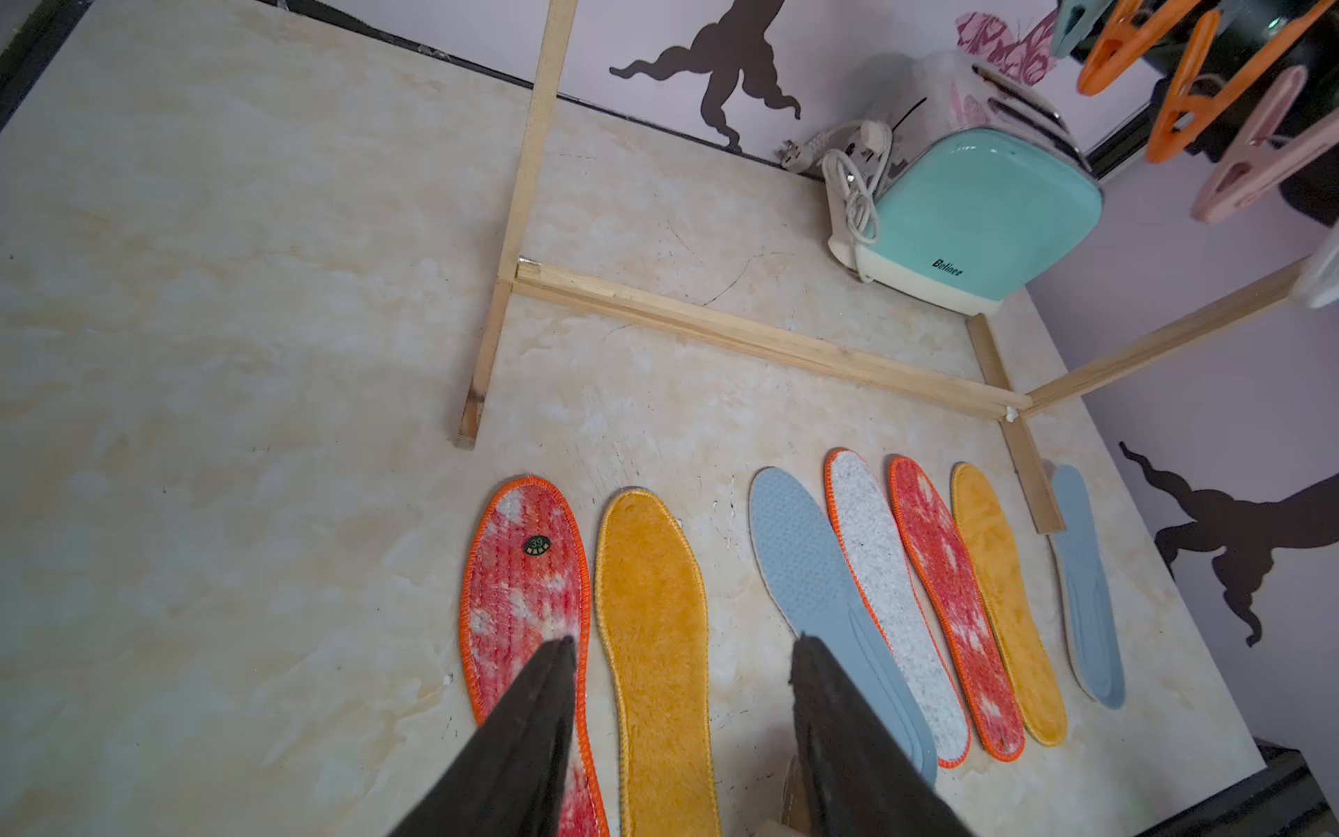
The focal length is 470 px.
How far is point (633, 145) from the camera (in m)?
0.533
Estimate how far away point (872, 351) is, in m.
0.542
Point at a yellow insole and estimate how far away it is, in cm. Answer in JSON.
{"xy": [648, 579], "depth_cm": 33.1}
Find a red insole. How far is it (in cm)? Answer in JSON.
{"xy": [932, 542], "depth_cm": 44.6}
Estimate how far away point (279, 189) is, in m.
0.351
